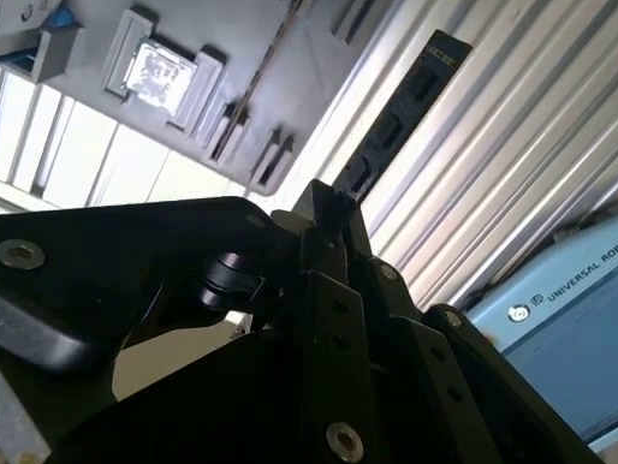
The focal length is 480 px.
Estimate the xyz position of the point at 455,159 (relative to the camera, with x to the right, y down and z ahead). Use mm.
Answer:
(106, -53, 344)

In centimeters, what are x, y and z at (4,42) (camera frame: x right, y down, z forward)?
(-15.5, -9.7, 24.0)

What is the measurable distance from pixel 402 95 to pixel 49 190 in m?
0.315

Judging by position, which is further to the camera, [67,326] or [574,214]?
[574,214]

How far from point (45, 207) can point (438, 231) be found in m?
0.305

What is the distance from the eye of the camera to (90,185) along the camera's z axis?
353mm

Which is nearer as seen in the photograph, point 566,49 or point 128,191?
point 566,49

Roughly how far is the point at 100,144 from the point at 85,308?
0.301m

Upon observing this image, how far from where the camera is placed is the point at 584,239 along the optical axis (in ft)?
1.132

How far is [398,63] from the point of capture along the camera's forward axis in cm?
31.1

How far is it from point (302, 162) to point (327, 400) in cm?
28.8

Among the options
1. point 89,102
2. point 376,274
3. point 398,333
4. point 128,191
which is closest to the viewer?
point 398,333

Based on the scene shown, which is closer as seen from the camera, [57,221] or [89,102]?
[57,221]

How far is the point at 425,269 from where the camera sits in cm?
39.2

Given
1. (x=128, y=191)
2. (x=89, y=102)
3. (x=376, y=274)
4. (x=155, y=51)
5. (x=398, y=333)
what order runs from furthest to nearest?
(x=128, y=191), (x=89, y=102), (x=155, y=51), (x=376, y=274), (x=398, y=333)

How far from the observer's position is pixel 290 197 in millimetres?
359

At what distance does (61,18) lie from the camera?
281 mm

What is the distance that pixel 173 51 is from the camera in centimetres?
29.3

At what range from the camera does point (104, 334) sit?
6.8cm

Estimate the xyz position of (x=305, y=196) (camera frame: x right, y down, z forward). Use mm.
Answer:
(-1, -11, 150)

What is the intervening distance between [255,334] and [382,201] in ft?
0.931

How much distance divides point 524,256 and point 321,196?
0.973ft

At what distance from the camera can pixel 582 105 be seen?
0.325 m
